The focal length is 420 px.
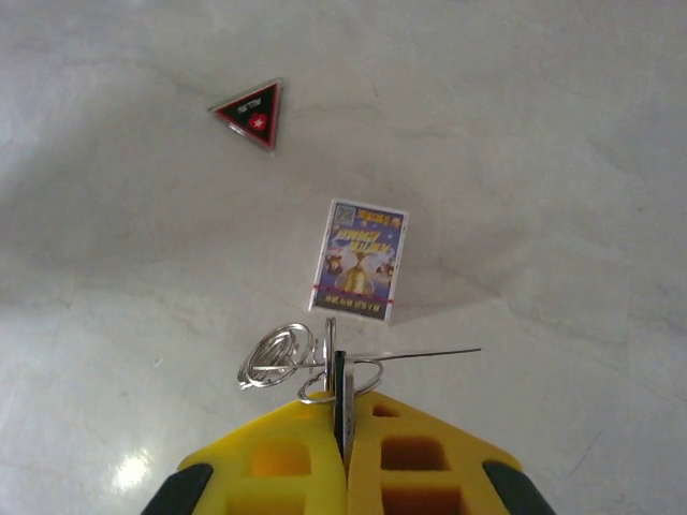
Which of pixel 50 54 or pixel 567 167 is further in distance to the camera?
pixel 50 54

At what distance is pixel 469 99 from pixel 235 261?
23.8 centimetres

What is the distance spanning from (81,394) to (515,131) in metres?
0.409

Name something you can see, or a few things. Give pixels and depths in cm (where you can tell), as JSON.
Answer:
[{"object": "keyring", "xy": [277, 359]}, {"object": "key", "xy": [340, 384]}, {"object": "red-and-black triangle", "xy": [252, 111], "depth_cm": 35.3}, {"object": "purple card", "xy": [360, 261], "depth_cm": 31.7}]

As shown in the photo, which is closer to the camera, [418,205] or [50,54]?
[418,205]

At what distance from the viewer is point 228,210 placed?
13.64 inches

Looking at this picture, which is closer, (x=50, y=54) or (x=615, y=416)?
(x=615, y=416)

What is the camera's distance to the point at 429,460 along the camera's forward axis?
2.83 inches

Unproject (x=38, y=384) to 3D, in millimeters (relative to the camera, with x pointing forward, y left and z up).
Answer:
(329, 237, -99)

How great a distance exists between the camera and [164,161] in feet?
1.167

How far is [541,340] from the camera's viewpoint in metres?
0.321

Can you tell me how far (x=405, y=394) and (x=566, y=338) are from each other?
0.131 metres

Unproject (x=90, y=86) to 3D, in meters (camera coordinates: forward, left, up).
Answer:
(0.370, 0.219, 0.153)

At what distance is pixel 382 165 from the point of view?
34.8 cm

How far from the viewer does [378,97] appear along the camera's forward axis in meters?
0.358

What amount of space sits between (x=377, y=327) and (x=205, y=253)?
150 mm

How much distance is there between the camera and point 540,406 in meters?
0.314

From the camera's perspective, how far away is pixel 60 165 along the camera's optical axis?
1.176 ft
